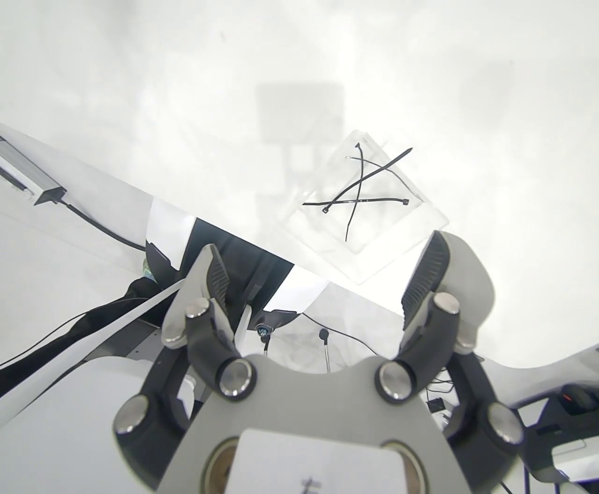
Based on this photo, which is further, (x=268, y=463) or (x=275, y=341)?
(x=275, y=341)

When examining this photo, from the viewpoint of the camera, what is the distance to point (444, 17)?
0.433ft

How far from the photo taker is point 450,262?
0.276 ft

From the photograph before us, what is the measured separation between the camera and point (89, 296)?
1396mm

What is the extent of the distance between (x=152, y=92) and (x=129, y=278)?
5.112ft

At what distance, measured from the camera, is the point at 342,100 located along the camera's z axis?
15.9cm

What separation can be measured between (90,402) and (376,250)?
1.133 feet

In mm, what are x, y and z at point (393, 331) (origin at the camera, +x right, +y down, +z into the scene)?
(469, 626, 1287)

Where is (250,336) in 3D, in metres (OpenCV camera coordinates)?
(-0.478, 0.752, 1.479)

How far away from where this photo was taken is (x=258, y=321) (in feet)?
2.497

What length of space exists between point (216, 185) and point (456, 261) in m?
0.201

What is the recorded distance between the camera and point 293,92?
159 mm

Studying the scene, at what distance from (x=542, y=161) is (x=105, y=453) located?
18.77 inches

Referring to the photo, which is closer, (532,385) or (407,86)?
(407,86)

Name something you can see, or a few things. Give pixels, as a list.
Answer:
- black zip ties (354,199)
- clear tray (398,229)

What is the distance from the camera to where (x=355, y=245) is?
22.0 cm

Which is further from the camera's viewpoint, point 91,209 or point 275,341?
point 275,341

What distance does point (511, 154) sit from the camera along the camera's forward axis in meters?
0.166
